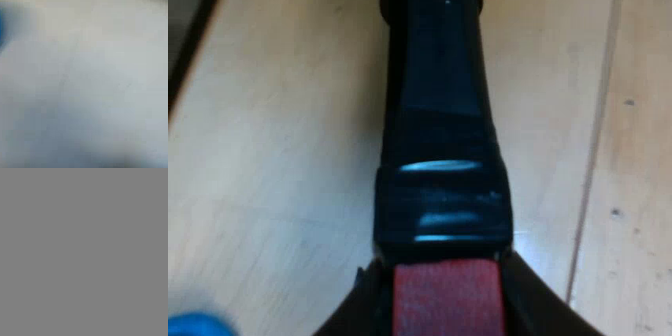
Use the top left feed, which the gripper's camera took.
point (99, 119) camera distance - 32.3 cm
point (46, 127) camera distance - 33.2 cm
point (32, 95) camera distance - 34.0 cm
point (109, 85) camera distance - 32.5 cm
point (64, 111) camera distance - 33.1 cm
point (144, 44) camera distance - 32.4 cm
